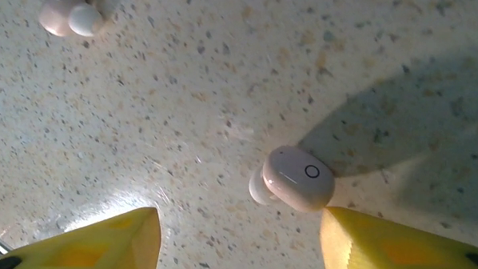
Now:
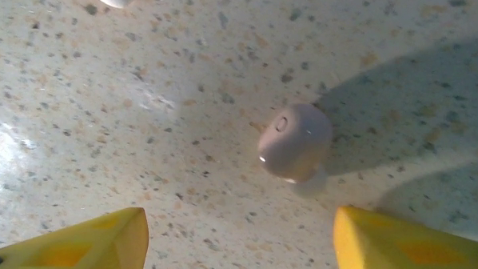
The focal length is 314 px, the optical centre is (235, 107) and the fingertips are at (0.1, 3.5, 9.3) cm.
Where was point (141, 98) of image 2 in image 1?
[126, 98]
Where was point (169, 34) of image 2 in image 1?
[127, 44]
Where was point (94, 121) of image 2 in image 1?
[108, 125]
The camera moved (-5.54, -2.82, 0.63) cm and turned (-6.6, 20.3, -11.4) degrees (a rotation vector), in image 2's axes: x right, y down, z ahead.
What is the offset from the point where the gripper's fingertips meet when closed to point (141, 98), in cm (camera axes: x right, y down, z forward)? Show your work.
In image 1: (126, 98)
Lens distortion: small
Without the rotation = (126, 98) rotated by (6.6, -20.3, 11.4) degrees = (-16, 16)
Shift in x = -16 − 141 = -157 px
Pixels from centre = -16 − 235 = -251 px
Depth = (focal length × move right − pixels from centre × move ahead) / shift = (314 × (-5.54) − (-251) × 0.63) / (-157) = (-1739.56 − (-158.13)) / (-157) = -1581.43 / (-157) = 10.1 cm
Right of the camera = (x − centre x) × depth / focal length = (141 − 235) × 10.1 / 314 = -3.0 cm
Down from the camera = (y − centre y) × depth / focal length = (98 − 107) × 10.1 / 314 = -0.3 cm
Offset = (right, down, depth) − fingertips = (-3.0, -0.3, 10.1) − (0.1, 3.5, 9.3) = (-3.1, -3.8, 0.8) cm
If I closed now, would that point be between the fingertips? no
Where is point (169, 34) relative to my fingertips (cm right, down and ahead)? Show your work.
In image 1: (127, 44)
Lens distortion: small
Without the rotation = (127, 44) rotated by (6.6, -20.3, 11.4) degrees = (-5, -52)
Shift in x = -5 − 169 = -174 px
Pixels from centre = -5 − 235 = -240 px
Depth = (focal length × move right − pixels from centre × move ahead) / shift = (314 × (-5.54) − (-240) × 0.63) / (-174) = (-1739.56 − (-151.2)) / (-174) = -1588.36 / (-174) = 9.1 cm
Right of the camera = (x − centre x) × depth / focal length = (169 − 235) × 9.1 / 314 = -1.9 cm
Down from the camera = (y − centre y) × depth / focal length = (34 − 107) × 9.1 / 314 = -2.1 cm
Offset = (right, down, depth) − fingertips = (-1.9, -2.1, 9.1) − (0.1, 3.5, 9.3) = (-2.0, -5.6, -0.2) cm
If I closed now, would that point be between the fingertips? no
